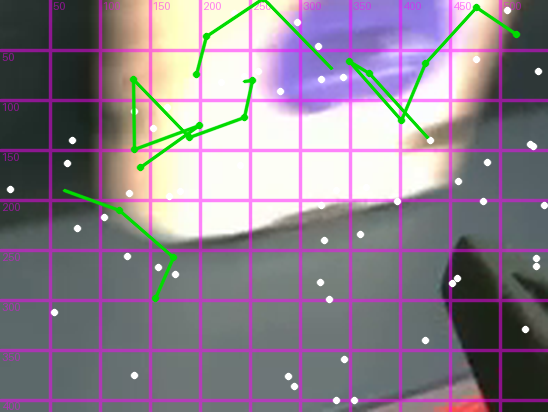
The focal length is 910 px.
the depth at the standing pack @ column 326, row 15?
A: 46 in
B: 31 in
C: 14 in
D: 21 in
C
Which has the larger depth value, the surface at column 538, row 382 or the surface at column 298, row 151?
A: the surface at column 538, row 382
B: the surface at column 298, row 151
B
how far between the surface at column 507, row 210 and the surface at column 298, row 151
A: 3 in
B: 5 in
B
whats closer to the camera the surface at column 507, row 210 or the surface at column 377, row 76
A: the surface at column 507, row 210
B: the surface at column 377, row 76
B
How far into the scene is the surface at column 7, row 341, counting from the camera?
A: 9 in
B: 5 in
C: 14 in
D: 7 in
C
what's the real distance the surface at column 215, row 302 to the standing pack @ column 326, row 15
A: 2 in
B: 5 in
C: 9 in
B
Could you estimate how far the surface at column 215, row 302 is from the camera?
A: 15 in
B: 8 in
A
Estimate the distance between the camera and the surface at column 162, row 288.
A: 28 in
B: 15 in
B
